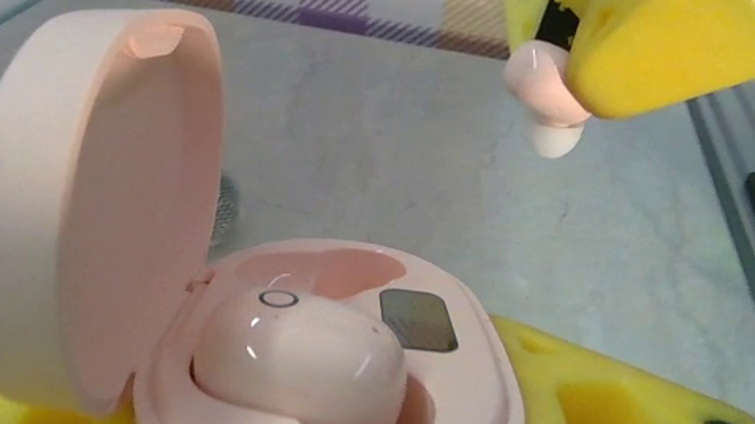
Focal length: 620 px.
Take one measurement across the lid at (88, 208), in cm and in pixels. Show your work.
Actual size ≈ 3.5 cm
Edges: (52, 407), (125, 10)
Size in pixels = sqrt((125 - 52)^2 + (407 - 10)^2) = 404 px
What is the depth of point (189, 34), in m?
0.078
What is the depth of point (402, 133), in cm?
53.2
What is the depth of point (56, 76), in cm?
4.8
